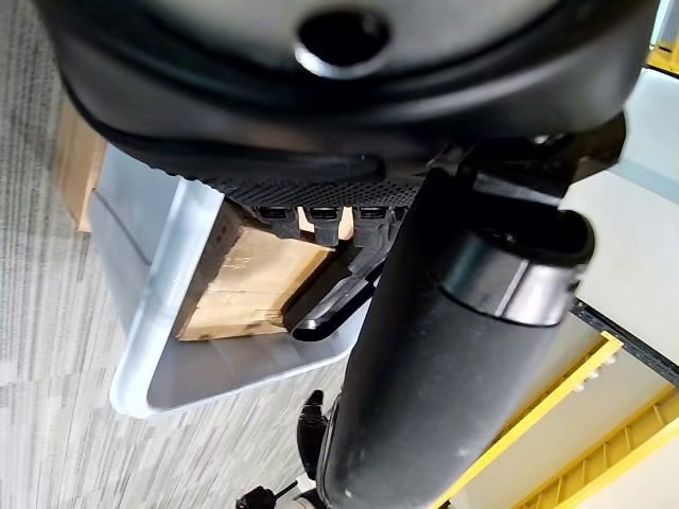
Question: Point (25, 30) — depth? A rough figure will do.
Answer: about 38 cm

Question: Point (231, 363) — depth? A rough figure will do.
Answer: about 42 cm

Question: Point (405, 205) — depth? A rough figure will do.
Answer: about 8 cm

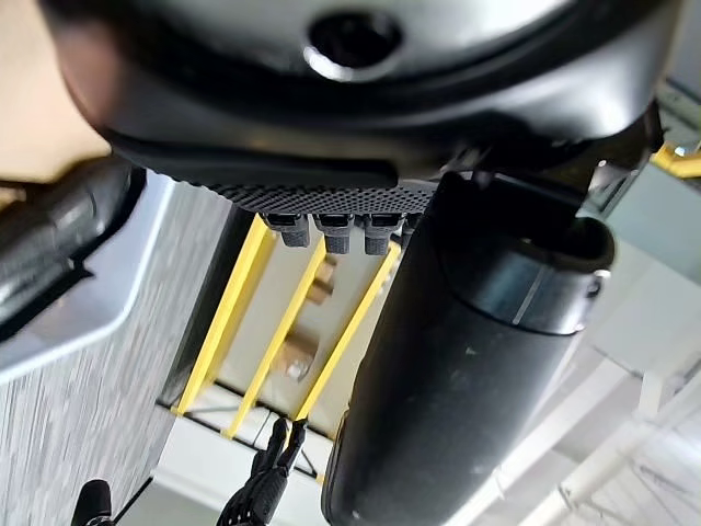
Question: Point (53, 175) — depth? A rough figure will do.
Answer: about 37 cm

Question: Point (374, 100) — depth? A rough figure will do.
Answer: about 5 cm

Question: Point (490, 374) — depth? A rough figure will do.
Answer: about 6 cm

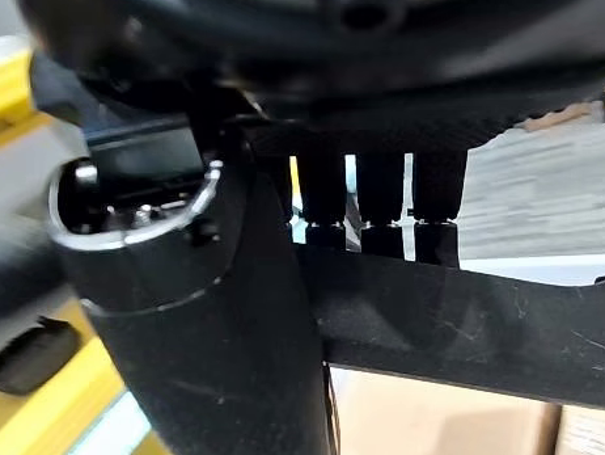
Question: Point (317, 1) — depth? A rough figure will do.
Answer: about 5 cm

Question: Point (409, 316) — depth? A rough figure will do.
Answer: about 9 cm

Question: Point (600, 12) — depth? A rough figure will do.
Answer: about 4 cm

